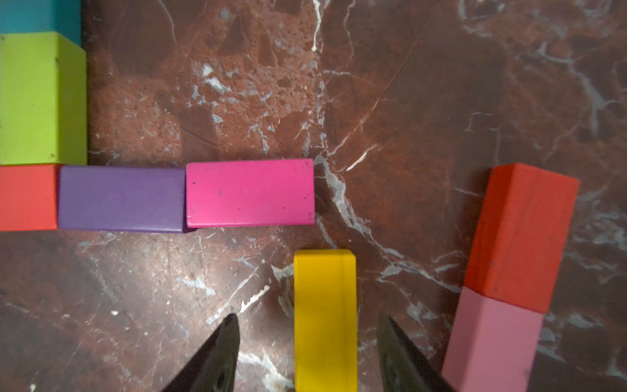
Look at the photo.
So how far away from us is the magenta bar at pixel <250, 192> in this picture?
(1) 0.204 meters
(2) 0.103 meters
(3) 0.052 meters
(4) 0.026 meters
(2) 0.103 meters
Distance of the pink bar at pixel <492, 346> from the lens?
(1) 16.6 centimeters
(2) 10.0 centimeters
(2) 10.0 centimeters
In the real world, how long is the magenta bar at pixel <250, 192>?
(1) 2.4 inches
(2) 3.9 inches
(1) 2.4 inches
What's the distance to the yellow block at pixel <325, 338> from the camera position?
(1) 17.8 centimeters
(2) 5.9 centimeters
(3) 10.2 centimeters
(3) 10.2 centimeters
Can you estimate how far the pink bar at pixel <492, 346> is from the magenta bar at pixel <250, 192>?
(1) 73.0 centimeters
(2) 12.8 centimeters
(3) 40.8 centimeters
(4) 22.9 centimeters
(2) 12.8 centimeters
